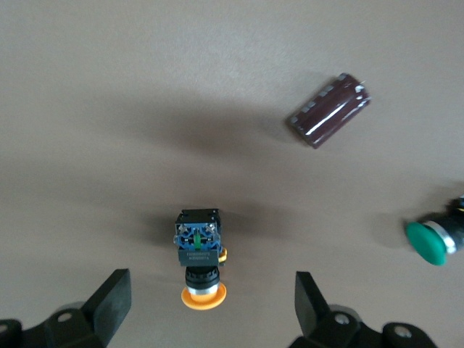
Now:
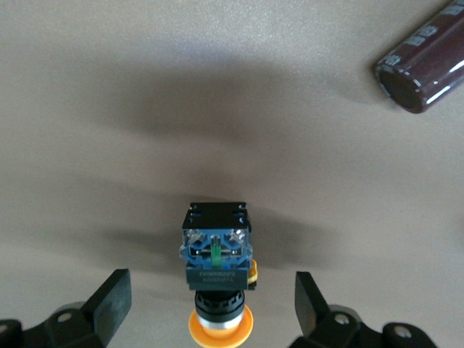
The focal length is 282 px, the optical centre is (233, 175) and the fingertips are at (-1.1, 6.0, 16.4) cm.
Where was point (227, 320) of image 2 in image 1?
[206, 288]
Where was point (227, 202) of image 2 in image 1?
[205, 208]
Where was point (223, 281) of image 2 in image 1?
[202, 259]
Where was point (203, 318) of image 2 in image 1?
[190, 287]
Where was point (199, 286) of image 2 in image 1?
[187, 263]
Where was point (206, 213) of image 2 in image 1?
[191, 215]
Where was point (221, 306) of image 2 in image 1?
[202, 277]
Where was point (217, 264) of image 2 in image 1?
[198, 247]
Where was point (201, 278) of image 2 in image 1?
[188, 257]
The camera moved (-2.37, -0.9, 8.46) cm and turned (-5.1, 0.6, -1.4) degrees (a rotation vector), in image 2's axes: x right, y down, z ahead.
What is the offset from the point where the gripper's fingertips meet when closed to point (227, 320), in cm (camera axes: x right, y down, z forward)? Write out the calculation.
Same point in image 1: (206, 288)
Lens distortion: small
Without the rotation = (206, 288) rotated by (5.1, -0.6, 1.4) degrees = (202, 259)
Parallax in y = 259 - 320 = -61 px
Pixels from centre = 259 - 175 = 84 px
Depth = (focal length * move down - pixels from centre * move ahead) / parallax = (282 * (-0.9) - 84 * 8.46) / (-61) = (-253.8 - 710.64) / (-61) = -964.44 / (-61) = 15.8 cm
Right of the camera: about -0.4 cm
Down from the camera: about 8.3 cm
Offset = (right, down, depth) - fingertips = (-0.4, 8.3, 15.8) - (-1.1, 6.0, 16.4) = (0.7, 2.3, -0.6) cm
Is that point where the fingertips would close? no
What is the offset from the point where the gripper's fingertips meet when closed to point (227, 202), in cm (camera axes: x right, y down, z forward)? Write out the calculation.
Same point in image 1: (205, 208)
Lens distortion: small
Without the rotation = (205, 208) rotated by (5.1, -0.6, 1.4) degrees = (202, 182)
Parallax in x = 202 - 227 = -25 px
Pixels from centre = 202 - 233 = -31 px
Depth = (focal length * move right - pixels from centre * move ahead) / parallax = (282 * (-2.37) - (-31) * 8.46) / (-25) = (-668.34 - (-262.26)) / (-25) = -406.08 / (-25) = 16.2 cm
Right of the camera = (x - centre x) * depth / focal length = (227 - 233) * 16.2 / 282 = -0.3 cm
Down from the camera = (y - centre y) * depth / focal length = (202 - 175) * 16.2 / 282 = 1.6 cm
Offset = (right, down, depth) - fingertips = (-0.3, 1.6, 16.2) - (-1.1, 6.0, 16.4) = (0.8, -4.4, -0.2) cm
Is that point where the fingertips would close? no
